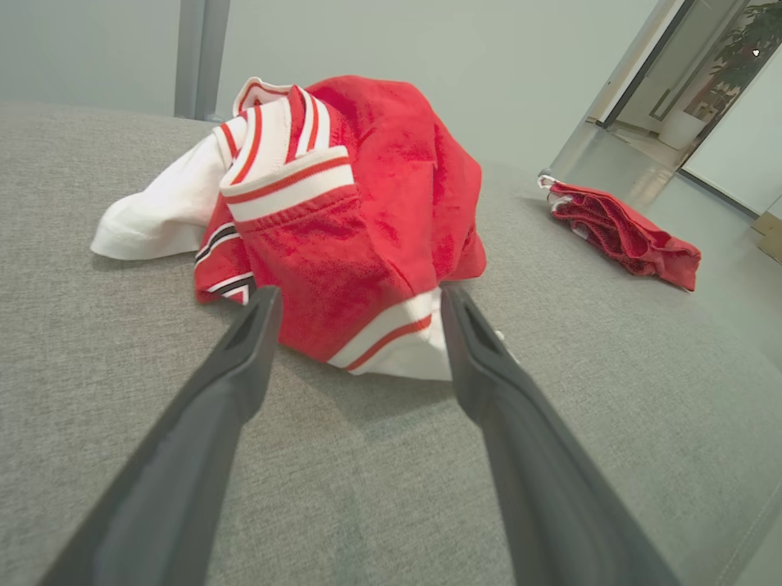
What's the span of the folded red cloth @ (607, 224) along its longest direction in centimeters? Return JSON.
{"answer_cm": 19.4}
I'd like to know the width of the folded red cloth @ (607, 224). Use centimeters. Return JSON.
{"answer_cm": 5.0}
